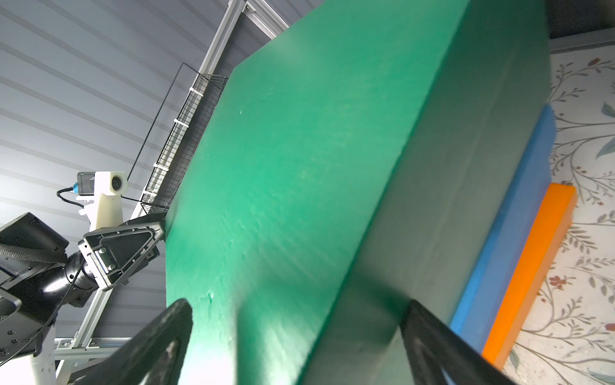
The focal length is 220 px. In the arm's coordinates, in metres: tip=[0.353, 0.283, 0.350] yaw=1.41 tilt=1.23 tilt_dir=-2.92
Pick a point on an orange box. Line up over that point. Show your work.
Orange box: at (554, 218)
Spot straight below the gripper: (299, 312)
Offset right in the picture ~ 0.110 m
Offset up in the picture ~ 0.082 m
Picture right, in the arm's axes = (cos(yaw), sin(yaw)) = (cos(1.41), sin(1.41)) = (0.160, 0.987)
Picture up, in the arm's axes = (-sin(yaw), cos(yaw)) = (-0.987, 0.160)
Move = offset right * picture right + offset up * picture up = 0.110 * (0.160, 0.987) + 0.082 * (-0.987, 0.160) = (-0.063, 0.122) m
Goal = tip + move = (0.353, 0.283) + (-0.063, 0.122) = (0.290, 0.405) m
Length of the move = sqrt((-0.063)**2 + 0.122**2) = 0.137 m
Lined up to begin with (within 0.02 m)? 0.137 >= 0.02, so no
